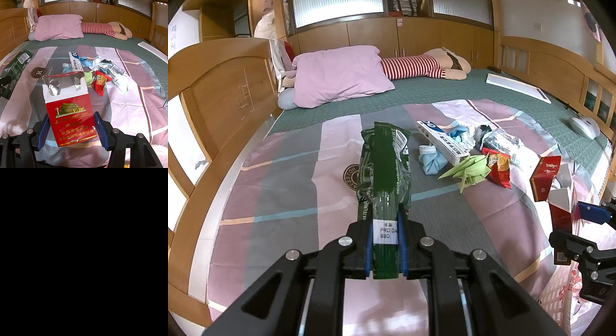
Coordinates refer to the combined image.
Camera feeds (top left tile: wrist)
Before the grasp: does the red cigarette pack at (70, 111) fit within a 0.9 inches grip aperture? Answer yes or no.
no
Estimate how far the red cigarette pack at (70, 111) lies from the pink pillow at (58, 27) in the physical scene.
35.5 inches
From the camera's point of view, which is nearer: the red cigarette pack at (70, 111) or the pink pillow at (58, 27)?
the red cigarette pack
